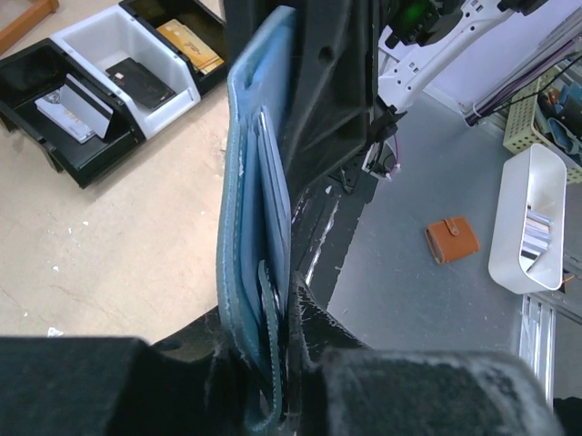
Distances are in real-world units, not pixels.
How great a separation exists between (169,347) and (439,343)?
64.4 centimetres

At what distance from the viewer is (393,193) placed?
70.1cm

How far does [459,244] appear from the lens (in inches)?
27.02

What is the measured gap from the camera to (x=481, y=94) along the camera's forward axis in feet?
2.748

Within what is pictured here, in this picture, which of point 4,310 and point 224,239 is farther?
point 4,310

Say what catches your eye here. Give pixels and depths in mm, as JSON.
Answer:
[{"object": "dark credit card", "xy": [138, 82], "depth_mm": 594}, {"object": "tray", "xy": [55, 155], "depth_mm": 450}]

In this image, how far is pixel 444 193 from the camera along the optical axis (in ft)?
2.450

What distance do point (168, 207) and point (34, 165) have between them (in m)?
0.193

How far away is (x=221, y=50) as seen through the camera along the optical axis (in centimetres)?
65.1

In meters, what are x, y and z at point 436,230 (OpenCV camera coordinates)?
(0.273, 0.018, 0.680)

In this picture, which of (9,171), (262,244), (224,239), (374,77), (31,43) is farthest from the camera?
(31,43)

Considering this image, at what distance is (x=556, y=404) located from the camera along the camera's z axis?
66.4cm

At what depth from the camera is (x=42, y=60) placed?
1.649 feet

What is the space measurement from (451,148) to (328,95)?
0.714 m

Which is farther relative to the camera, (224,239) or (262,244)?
(262,244)

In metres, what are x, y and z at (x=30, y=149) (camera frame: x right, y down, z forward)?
(-0.385, -0.104, 0.507)

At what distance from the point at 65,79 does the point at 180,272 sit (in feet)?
1.085

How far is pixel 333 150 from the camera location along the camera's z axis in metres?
0.205
